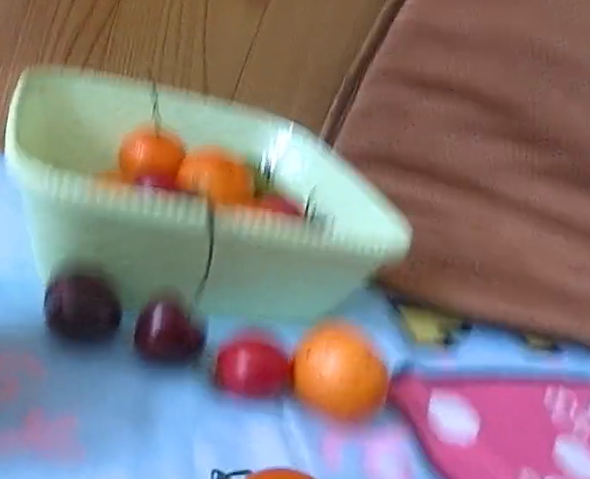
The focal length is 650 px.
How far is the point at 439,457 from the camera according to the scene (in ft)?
0.780

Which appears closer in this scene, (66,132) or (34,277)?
(34,277)

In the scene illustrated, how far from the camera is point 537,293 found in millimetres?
423

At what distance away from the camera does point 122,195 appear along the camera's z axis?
21.1 centimetres

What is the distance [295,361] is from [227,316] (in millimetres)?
50

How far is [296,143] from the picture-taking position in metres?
0.384

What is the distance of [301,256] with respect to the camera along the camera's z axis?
9.86 inches

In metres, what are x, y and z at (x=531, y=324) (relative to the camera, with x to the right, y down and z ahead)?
(0.141, 0.047, 0.368)

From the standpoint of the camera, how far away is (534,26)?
1.414 ft

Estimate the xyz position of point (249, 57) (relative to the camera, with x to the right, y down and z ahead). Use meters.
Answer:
(-0.029, -0.120, 0.415)

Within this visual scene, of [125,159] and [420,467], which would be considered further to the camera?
[125,159]

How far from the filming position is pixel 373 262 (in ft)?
0.880

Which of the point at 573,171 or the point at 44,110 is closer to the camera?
the point at 44,110

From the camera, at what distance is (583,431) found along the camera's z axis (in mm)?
299

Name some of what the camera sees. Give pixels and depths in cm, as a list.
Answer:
- green basket (195,251): 23.3 cm

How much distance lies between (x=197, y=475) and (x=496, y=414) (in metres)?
0.156

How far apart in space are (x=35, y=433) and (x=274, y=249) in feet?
0.361

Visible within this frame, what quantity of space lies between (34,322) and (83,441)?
0.191ft
